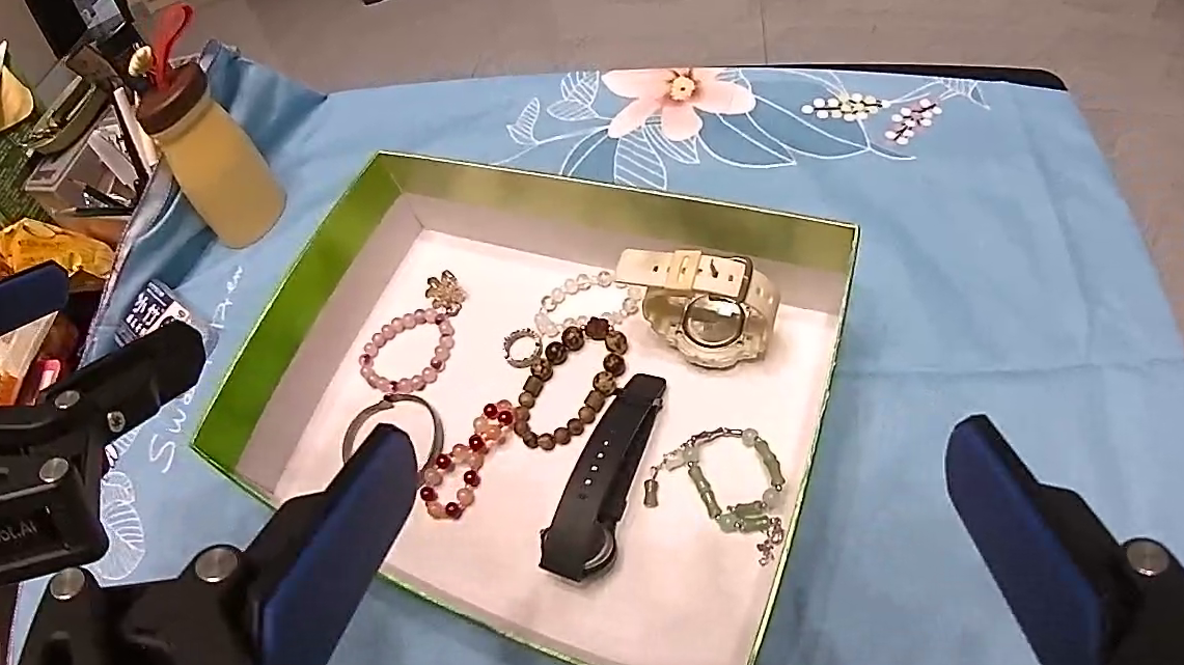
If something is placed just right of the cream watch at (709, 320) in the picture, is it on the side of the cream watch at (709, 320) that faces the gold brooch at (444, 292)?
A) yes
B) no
B) no
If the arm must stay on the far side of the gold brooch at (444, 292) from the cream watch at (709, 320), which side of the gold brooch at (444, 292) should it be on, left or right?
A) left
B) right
A) left
